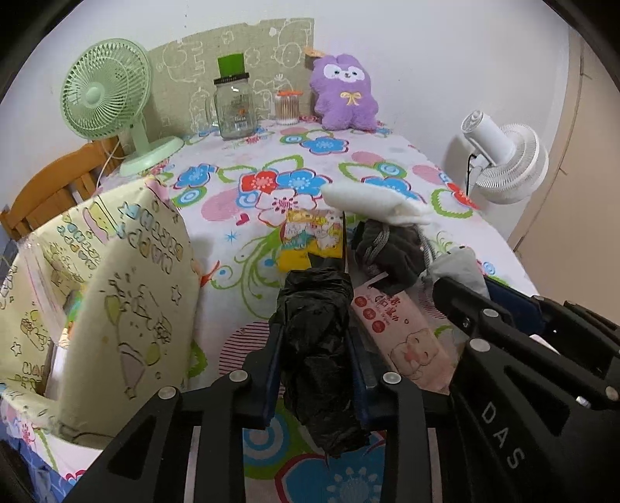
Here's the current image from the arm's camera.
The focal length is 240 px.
more distant: the pale yellow fabric box at <116, 290> or the yellow packet at <310, 240> - The yellow packet.
distance between the pale yellow fabric box at <116, 290> and the spot at <391, 302> - 16cm.
dist the yellow packet at <310, 240> to the flowered tablecloth at <240, 271> - 7cm.
the crumpled black plastic bag at <316, 348> z-depth - 10cm.
camera range to the pink wipes pack at <403, 333> - 14cm.
depth reading for the flowered tablecloth at <240, 271> - 20cm.
estimated depth of the purple plush toy at <345, 93> - 39cm.
